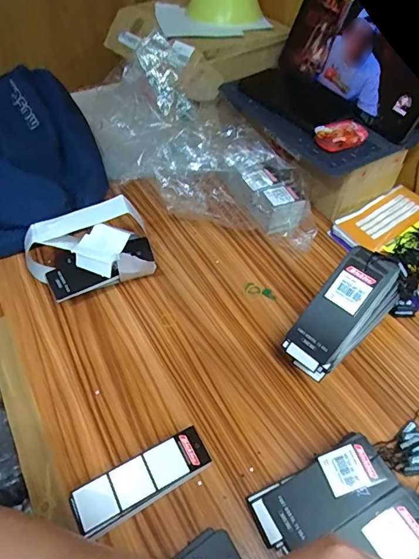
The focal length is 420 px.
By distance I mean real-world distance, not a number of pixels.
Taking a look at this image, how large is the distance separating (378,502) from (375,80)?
512 millimetres

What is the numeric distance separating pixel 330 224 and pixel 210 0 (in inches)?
17.13

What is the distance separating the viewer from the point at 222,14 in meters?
0.72

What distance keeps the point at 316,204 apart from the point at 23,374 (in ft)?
1.50

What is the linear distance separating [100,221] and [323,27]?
0.45m

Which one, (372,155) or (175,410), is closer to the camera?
(175,410)

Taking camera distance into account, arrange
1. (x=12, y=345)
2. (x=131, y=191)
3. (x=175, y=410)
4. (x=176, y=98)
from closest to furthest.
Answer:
(x=175, y=410) → (x=12, y=345) → (x=176, y=98) → (x=131, y=191)

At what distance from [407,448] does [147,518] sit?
0.25 m

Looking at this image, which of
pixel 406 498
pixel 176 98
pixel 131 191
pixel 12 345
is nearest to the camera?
pixel 406 498

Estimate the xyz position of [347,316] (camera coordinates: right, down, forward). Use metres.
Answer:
(0.137, 0.036, 0.412)

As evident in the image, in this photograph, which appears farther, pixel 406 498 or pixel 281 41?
pixel 281 41

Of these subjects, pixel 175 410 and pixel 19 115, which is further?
pixel 19 115

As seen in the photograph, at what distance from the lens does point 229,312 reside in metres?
0.52

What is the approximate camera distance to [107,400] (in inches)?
17.15

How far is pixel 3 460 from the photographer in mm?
578

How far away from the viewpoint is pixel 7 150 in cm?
59.5

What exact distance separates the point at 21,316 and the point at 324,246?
40.5 cm

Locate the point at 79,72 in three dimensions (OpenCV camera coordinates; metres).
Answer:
(-0.355, -0.564, 1.132)

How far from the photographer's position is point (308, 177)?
0.61 m

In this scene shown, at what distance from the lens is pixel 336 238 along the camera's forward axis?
0.60 meters

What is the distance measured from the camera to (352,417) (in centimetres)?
43.1

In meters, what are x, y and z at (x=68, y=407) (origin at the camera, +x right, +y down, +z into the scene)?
(-0.146, 0.133, 0.430)

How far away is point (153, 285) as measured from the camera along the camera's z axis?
1.774 ft
